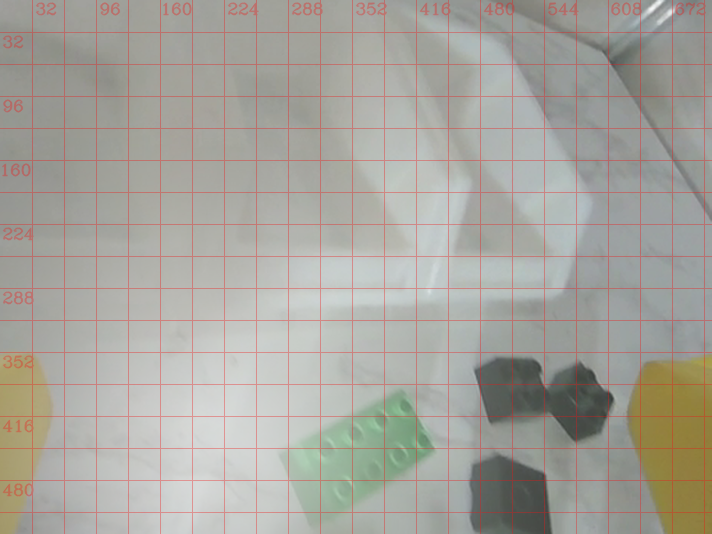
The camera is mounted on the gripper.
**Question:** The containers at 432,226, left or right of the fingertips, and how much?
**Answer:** Right: 4.5 cm

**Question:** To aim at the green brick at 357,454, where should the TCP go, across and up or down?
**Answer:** Right: 0.8 cm, down: 13.3 cm

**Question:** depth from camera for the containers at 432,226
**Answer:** 28.7 cm

